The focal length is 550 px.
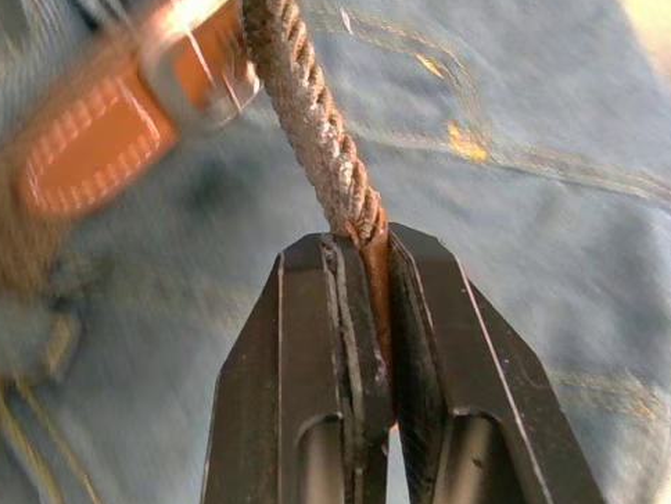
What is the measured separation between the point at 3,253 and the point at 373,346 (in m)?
0.091

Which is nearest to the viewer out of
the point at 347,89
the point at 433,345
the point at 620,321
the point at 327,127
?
the point at 433,345

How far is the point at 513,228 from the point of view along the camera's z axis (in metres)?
0.204

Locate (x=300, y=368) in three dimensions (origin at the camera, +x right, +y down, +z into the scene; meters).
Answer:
(-0.004, 0.013, 0.063)

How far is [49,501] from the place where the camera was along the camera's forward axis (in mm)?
124

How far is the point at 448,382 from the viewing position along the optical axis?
6.3 centimetres

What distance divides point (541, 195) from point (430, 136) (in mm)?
55

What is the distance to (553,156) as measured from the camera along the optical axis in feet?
0.724

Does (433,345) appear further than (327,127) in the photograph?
No

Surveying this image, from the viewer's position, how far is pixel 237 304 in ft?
0.494

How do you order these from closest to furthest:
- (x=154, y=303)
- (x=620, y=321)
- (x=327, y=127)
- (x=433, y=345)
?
(x=433, y=345) < (x=327, y=127) < (x=154, y=303) < (x=620, y=321)

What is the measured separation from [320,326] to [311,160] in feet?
0.121

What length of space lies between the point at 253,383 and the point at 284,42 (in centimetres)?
6.3

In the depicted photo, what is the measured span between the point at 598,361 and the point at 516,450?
0.169m

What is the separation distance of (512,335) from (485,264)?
0.428ft

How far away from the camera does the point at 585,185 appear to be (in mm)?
226

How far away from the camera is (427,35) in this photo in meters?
0.197

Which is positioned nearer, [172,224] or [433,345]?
[433,345]

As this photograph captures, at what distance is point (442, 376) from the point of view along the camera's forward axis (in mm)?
63

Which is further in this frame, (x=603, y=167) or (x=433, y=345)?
(x=603, y=167)

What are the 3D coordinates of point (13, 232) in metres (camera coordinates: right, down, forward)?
(-0.071, -0.004, 0.117)

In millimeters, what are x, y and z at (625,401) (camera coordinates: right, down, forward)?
(109, 56, 209)

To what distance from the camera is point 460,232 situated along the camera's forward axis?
0.634 ft
